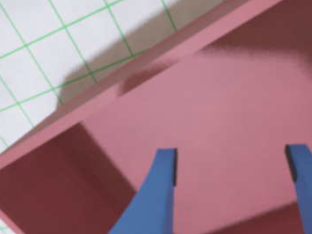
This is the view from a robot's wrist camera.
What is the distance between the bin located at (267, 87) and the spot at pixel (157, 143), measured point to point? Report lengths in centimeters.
8.5 centimeters
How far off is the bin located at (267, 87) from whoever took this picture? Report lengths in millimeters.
190 millimeters
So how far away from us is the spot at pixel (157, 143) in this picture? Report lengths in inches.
9.1 inches
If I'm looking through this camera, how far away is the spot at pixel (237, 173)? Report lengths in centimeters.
22.3 centimeters
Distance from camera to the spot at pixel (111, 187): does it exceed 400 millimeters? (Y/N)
N
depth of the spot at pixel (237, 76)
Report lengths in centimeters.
19.3 centimeters
